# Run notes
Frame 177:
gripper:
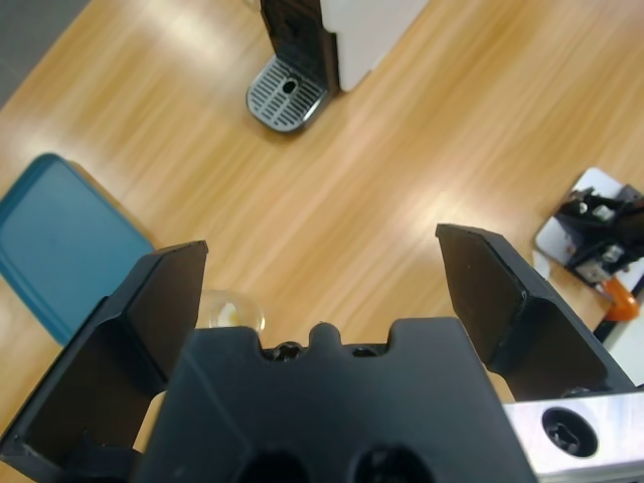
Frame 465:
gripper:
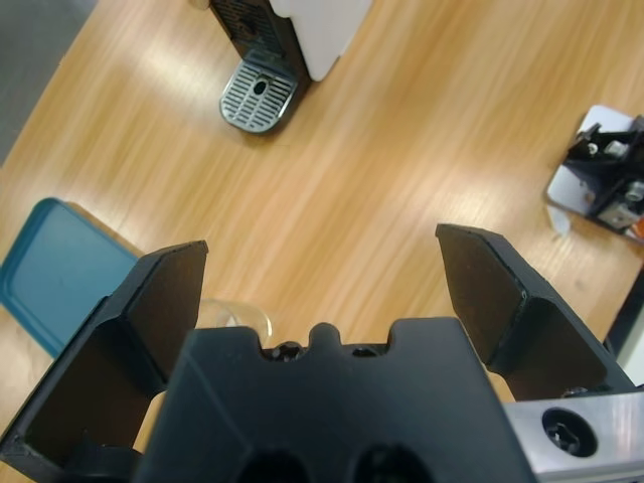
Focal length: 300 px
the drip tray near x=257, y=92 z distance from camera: 13.6 in
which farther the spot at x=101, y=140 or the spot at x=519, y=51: The spot at x=101, y=140
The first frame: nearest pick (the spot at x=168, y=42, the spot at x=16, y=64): The spot at x=168, y=42
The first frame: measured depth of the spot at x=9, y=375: 14.6 in
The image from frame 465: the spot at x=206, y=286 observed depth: 14.1 in
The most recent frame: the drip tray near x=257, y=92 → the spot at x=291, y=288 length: 9.0 in
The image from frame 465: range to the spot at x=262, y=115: 13.4 in
